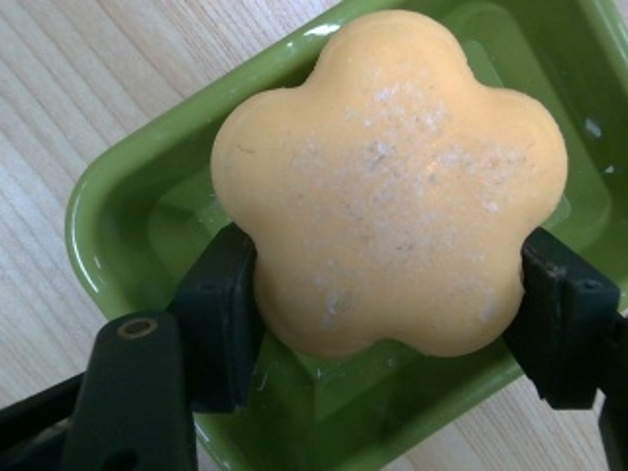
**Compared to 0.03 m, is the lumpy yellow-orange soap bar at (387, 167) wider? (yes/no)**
Yes.

